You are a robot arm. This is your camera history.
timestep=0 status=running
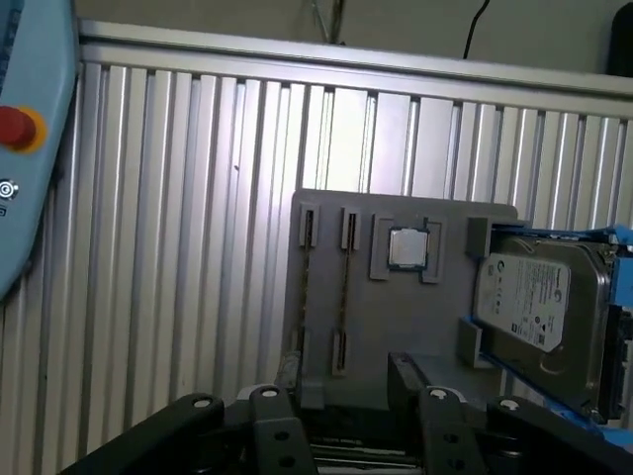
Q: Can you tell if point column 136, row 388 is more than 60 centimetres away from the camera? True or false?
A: false
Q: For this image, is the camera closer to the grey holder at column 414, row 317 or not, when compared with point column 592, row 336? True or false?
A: false
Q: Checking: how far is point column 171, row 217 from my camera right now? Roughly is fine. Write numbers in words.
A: thirty-five centimetres
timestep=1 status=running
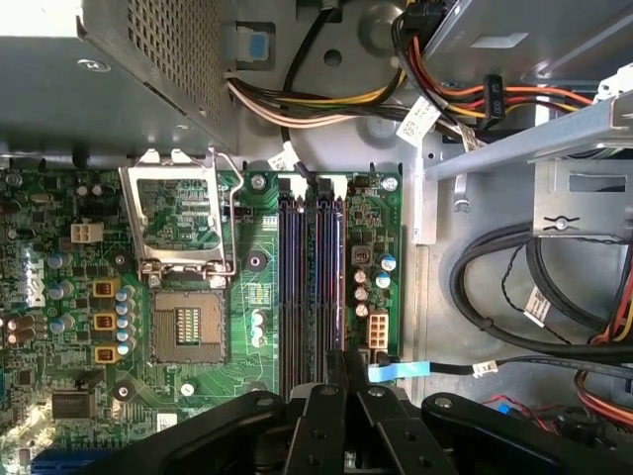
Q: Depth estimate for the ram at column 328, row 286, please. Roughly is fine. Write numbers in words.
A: twenty-one centimetres
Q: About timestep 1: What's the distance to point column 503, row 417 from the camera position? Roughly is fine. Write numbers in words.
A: ten centimetres
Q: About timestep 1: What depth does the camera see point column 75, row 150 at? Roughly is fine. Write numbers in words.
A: twenty centimetres
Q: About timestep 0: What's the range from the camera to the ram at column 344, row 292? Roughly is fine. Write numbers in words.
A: thirty-five centimetres
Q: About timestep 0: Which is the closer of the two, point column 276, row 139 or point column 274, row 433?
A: point column 274, row 433
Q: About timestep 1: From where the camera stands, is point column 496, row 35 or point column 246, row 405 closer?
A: point column 246, row 405
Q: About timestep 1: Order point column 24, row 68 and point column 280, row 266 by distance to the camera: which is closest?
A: point column 24, row 68
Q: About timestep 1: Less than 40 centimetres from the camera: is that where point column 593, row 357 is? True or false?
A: true
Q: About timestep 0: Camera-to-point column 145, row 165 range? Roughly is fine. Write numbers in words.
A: thirty-five centimetres
